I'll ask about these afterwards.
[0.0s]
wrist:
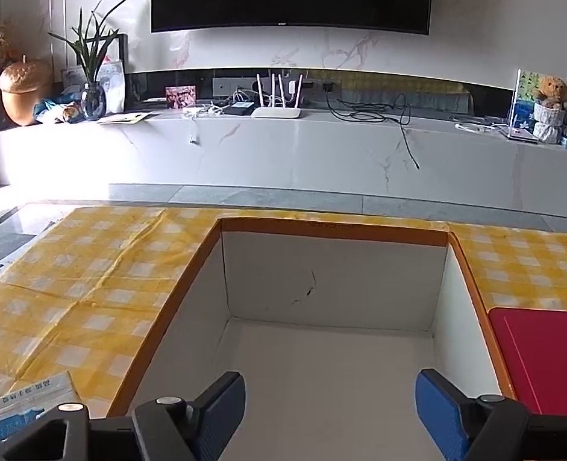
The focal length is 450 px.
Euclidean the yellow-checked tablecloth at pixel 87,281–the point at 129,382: 32.4 cm.
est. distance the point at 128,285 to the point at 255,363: 20.5 cm.
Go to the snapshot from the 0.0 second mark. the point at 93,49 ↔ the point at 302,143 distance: 109.5 cm.
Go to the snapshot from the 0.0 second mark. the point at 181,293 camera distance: 30.0 cm.
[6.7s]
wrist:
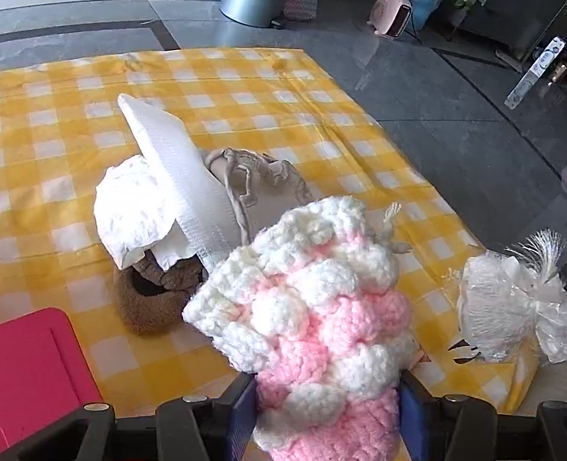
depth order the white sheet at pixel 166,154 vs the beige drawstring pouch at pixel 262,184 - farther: The beige drawstring pouch.
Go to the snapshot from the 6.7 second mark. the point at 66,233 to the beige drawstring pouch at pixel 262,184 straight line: 16.3 cm.
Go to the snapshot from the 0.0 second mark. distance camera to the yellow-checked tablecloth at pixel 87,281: 50.6 cm.
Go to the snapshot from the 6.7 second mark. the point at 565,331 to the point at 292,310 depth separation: 10.5 cm.
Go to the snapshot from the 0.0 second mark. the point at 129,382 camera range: 22.2 cm.
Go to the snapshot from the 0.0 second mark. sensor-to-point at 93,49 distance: 185.3 cm.
